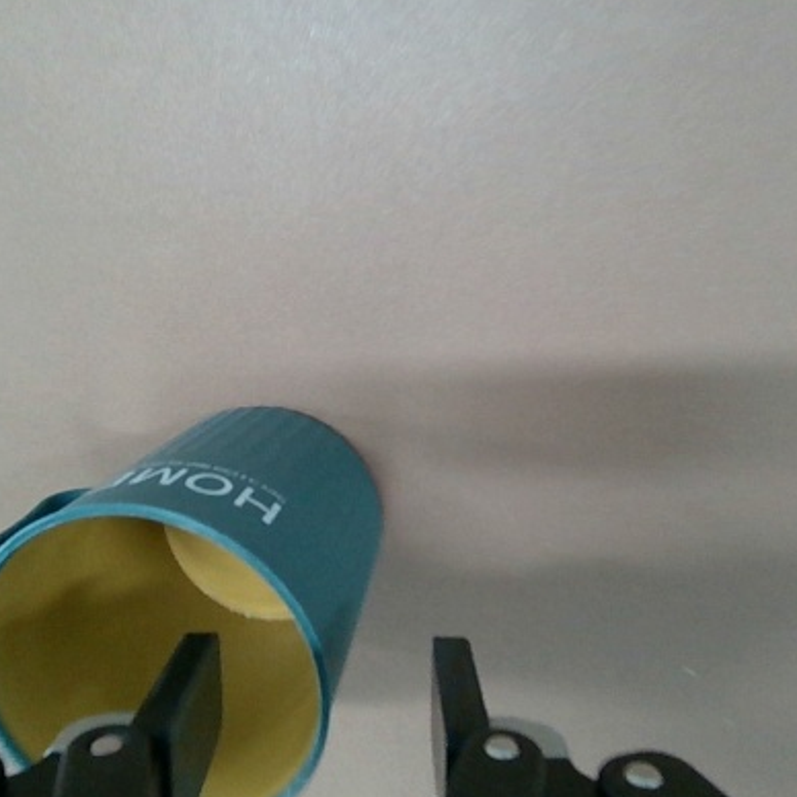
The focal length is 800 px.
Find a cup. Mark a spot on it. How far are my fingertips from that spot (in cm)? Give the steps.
Where the fingertips would meet: at (328, 680), depth ≈ 16.4 cm
Cup: at (237, 533), depth ≈ 16.6 cm
Forward = object depth - fingertip depth = 16.6 - 16.4 = 0.2 cm
Right of the fingertips ≈ -1.9 cm
Down from the fingertips ≈ -3.0 cm
Distance = √(forward² + right² + down²) = √(0.2² + (-1.9)² + (-3.0)²) = 3.6 cm
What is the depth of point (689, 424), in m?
0.232
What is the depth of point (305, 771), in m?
0.168
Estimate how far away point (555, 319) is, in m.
0.231
